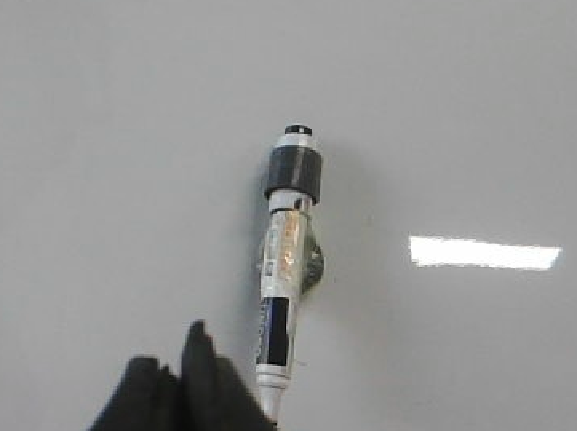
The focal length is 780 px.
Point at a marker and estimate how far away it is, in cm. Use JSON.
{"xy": [283, 270], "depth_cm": 33.3}
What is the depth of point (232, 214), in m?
0.36
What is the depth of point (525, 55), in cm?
35.9
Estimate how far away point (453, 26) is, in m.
0.36
